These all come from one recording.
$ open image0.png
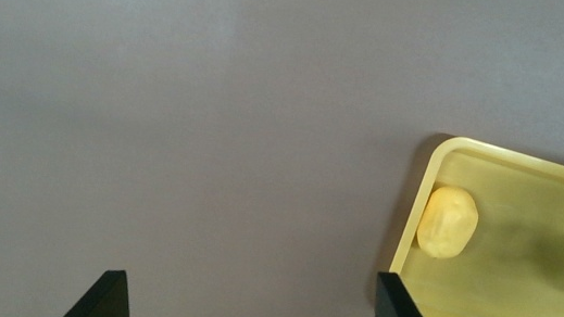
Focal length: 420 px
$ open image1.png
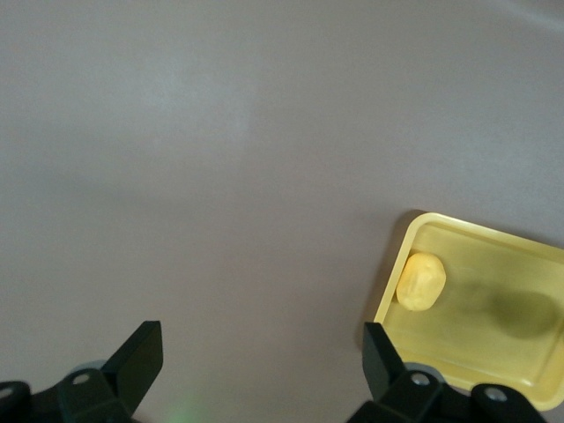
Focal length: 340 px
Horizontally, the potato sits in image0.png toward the right.
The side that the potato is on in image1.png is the right.
